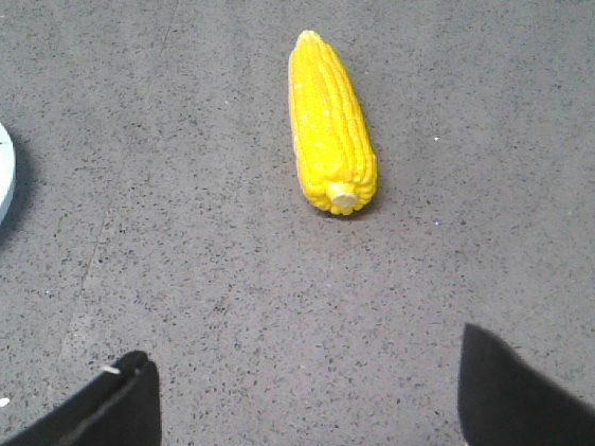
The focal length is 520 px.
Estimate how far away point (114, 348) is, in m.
0.291
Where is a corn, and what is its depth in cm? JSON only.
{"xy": [332, 148], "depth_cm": 31.9}
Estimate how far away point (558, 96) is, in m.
0.421
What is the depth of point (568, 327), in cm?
30.2
